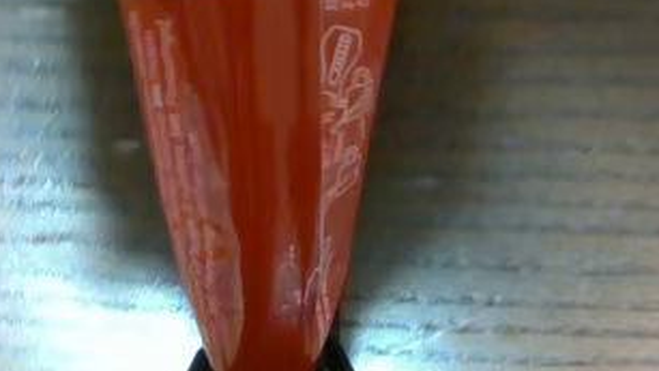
The depth of pixel (310,346) is 7.6 centimetres.
Measured from the camera, pixel (471,56) is 7.7 centimetres away.
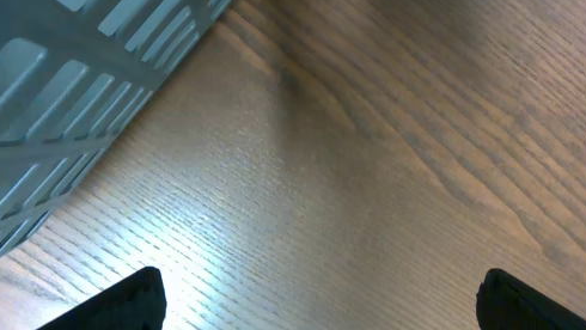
The depth of pixel (364,221) is 25.5 centimetres.
Measured from the camera, pixel (329,262) is 25.5 centimetres away.
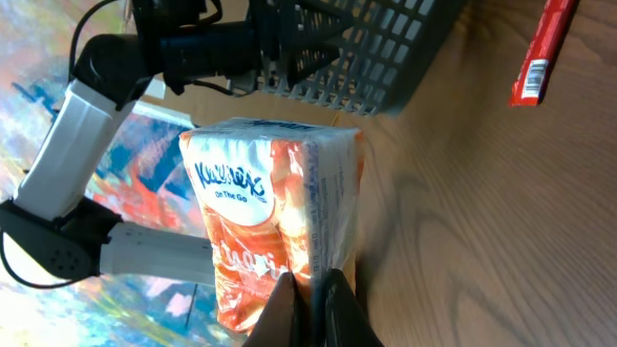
The depth of pixel (309,270) is 8.4 centimetres.
Measured from the camera, pixel (99,21) is 83.5 centimetres away.
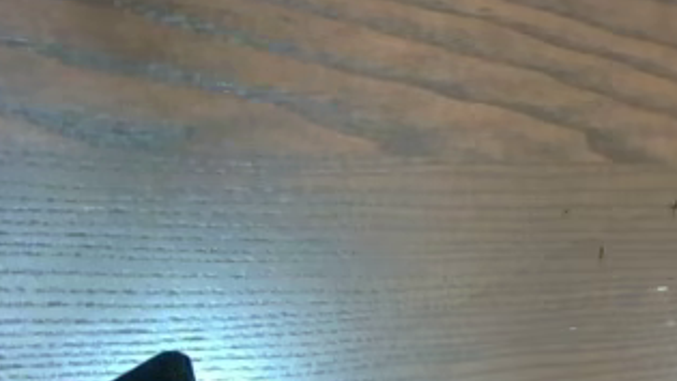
The depth of pixel (415,295) is 24.3 centimetres.
Measured from the camera, pixel (295,227) is 22.5 centimetres away.
